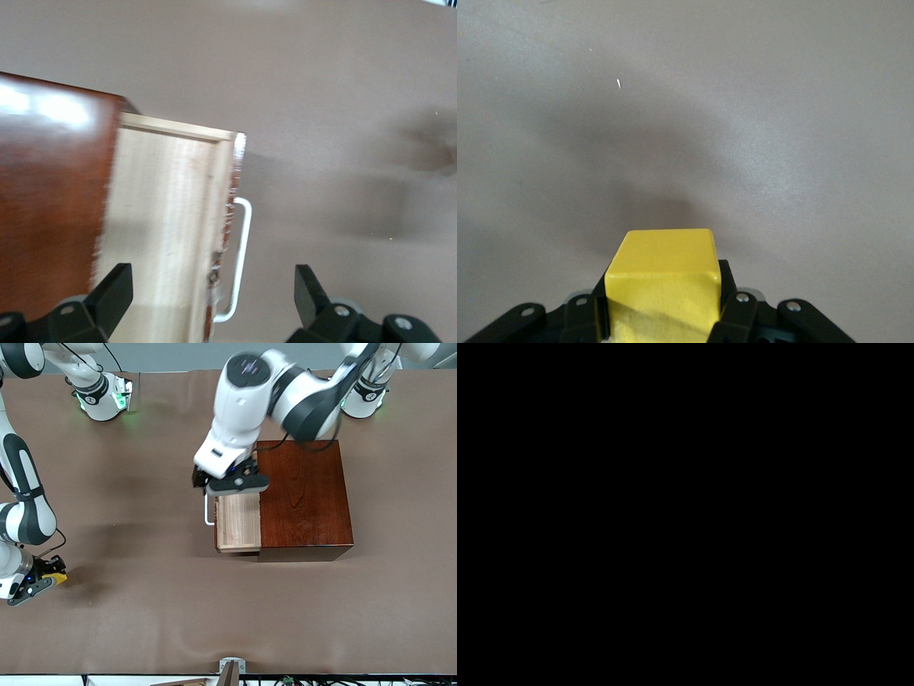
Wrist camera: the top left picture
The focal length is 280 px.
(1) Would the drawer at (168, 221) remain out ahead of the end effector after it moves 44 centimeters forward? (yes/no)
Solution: no
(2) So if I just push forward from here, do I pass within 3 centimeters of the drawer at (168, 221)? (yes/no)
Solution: no
